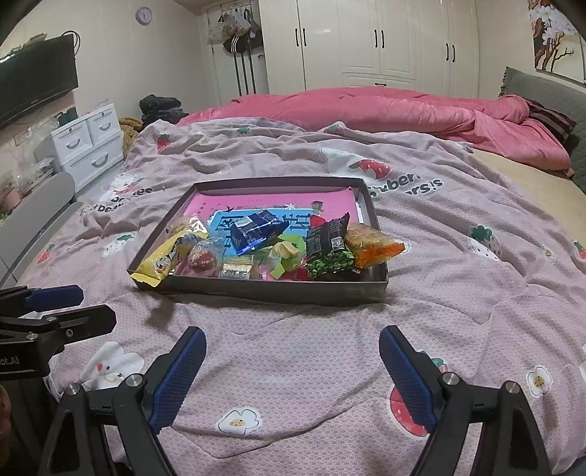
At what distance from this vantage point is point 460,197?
1.084 feet

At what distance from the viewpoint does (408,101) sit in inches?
28.78

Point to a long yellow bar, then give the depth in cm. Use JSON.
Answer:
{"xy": [166, 258], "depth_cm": 23.3}

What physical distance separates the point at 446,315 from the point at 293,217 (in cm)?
24.1

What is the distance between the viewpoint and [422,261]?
0.843 ft

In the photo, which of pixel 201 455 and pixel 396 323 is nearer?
pixel 201 455

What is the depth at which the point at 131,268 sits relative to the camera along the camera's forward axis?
0.838ft

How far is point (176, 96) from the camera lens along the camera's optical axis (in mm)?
2185

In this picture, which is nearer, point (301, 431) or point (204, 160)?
point (301, 431)

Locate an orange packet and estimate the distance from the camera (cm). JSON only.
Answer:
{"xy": [374, 244], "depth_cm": 22.3}

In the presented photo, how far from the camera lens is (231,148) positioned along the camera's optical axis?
559 mm

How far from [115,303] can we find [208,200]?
0.782 feet

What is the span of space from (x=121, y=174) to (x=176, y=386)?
27.86 inches

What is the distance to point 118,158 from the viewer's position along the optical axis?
124.6 cm

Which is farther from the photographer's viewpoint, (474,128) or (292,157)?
(474,128)

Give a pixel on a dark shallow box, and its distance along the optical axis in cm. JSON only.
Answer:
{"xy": [281, 292], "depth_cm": 23.2}

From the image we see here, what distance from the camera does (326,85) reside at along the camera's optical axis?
7.262 feet

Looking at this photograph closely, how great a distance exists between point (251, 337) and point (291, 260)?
8.6cm

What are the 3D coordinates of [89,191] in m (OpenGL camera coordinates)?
(-1.199, 0.310, -1.051)

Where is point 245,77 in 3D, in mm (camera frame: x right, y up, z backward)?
(-630, 2190, -2735)

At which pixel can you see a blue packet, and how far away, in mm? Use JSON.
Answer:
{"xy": [257, 229], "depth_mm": 284}

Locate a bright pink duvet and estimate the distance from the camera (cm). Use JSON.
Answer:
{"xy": [396, 107], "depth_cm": 70.0}

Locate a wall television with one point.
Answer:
(27, 83)
